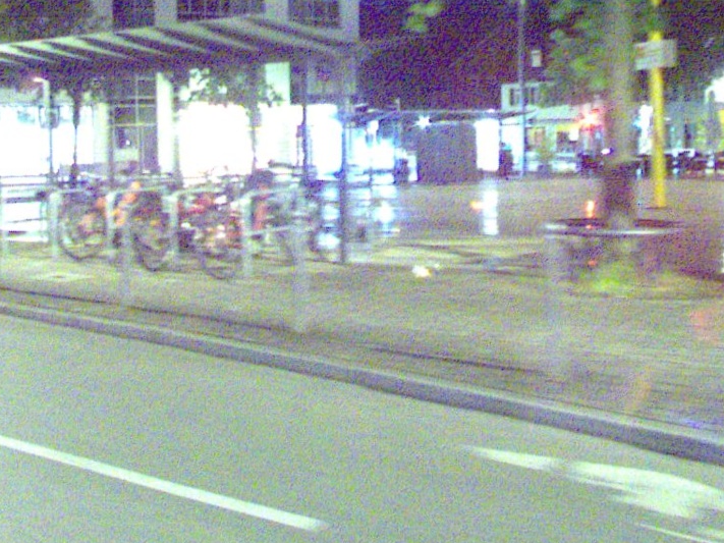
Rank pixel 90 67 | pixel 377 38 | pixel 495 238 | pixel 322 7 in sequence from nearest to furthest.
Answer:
pixel 377 38 < pixel 90 67 < pixel 495 238 < pixel 322 7

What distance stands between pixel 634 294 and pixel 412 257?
335 centimetres

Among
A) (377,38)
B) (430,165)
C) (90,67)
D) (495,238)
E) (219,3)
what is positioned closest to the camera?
(377,38)

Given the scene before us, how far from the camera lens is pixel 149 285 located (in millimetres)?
9888

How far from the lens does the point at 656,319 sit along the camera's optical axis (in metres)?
7.95

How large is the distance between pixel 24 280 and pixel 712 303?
6.54m

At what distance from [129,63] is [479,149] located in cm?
2667

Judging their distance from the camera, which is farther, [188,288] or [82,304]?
[188,288]

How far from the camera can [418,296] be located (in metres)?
9.07

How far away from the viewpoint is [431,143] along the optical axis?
3812 cm

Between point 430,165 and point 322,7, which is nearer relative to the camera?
point 430,165

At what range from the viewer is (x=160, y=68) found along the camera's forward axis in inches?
478

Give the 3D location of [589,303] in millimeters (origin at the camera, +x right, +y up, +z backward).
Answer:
(1731, -216, -8661)

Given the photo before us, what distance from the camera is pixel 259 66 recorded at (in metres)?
11.6

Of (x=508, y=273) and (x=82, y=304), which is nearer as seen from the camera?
(x=82, y=304)

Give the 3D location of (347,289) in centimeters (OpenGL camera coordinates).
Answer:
(-16, -16, -957)

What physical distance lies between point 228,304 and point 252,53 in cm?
364

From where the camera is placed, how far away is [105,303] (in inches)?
356

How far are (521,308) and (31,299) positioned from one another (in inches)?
171

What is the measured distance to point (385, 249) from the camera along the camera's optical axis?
1269cm

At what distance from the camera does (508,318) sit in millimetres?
8096

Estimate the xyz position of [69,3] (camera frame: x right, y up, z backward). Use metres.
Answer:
(-8.09, 7.23, -26.99)

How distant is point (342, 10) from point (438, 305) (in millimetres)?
54247
